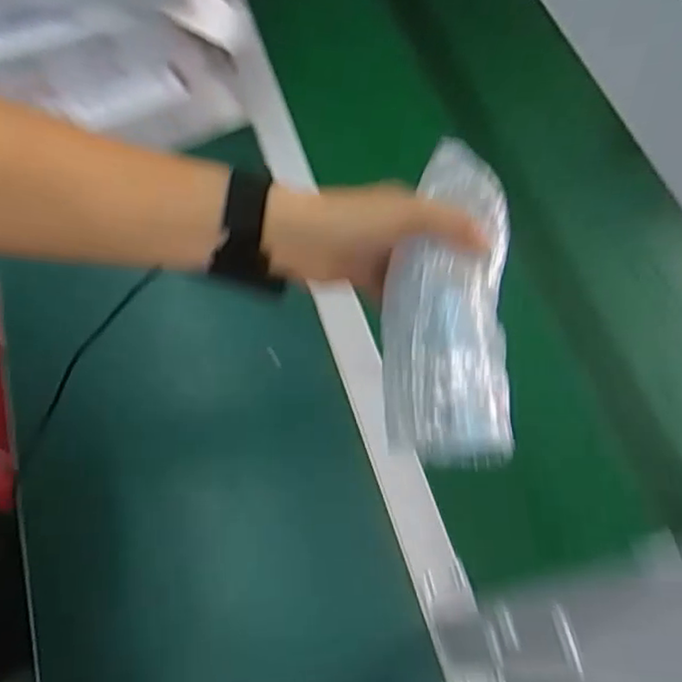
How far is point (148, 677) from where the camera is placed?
1.786ft

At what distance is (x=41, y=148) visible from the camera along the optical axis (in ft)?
1.083

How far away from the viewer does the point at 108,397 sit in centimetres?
61.5

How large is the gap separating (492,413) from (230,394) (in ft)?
1.152

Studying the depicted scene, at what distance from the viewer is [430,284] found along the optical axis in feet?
1.231

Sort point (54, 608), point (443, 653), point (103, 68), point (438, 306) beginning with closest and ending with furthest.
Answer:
point (438, 306) → point (443, 653) → point (54, 608) → point (103, 68)

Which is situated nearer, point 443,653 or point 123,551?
point 443,653

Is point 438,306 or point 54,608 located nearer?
point 438,306

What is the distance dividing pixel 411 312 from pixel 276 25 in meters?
0.850

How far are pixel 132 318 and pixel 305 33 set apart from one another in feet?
2.185

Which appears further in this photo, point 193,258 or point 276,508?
point 276,508

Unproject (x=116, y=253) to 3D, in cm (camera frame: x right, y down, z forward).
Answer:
(-13.1, -5.1, 36.8)

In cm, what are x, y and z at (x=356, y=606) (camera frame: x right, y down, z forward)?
(1.5, 24.8, 58.8)

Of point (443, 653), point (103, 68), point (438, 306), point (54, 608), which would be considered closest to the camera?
point (438, 306)

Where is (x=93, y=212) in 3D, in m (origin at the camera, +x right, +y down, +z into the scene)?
(-0.135, -0.070, 0.345)

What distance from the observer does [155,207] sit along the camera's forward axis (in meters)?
0.355

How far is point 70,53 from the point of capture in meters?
0.603

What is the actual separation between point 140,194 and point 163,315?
0.908 ft

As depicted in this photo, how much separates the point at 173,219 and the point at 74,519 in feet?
1.198

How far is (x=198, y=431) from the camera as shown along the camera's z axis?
64.2 cm

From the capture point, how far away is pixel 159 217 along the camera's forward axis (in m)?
0.356

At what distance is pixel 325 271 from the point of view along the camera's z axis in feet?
1.307

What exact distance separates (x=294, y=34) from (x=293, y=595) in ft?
2.860
